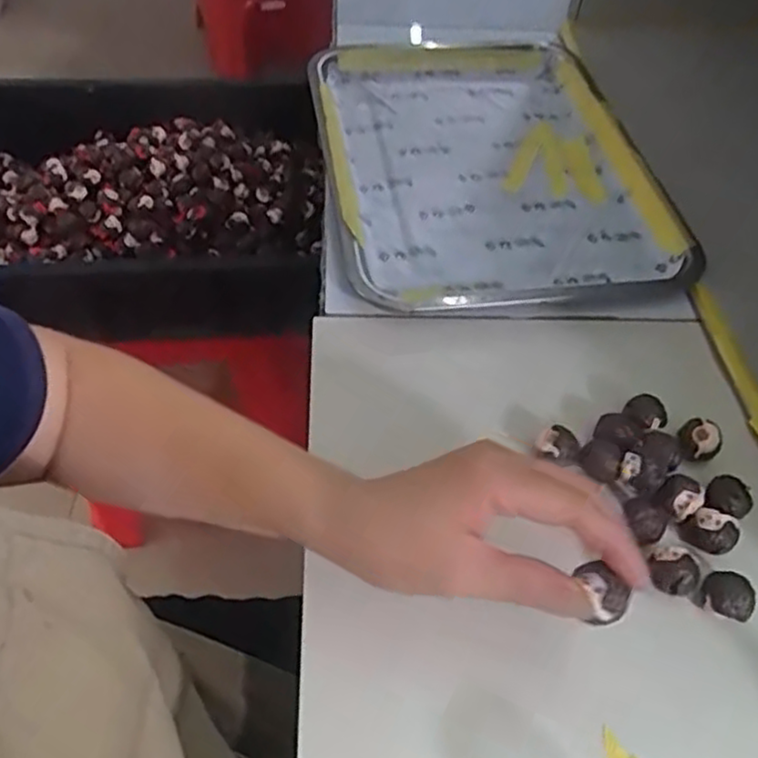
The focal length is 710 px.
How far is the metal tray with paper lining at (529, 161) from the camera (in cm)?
60.5
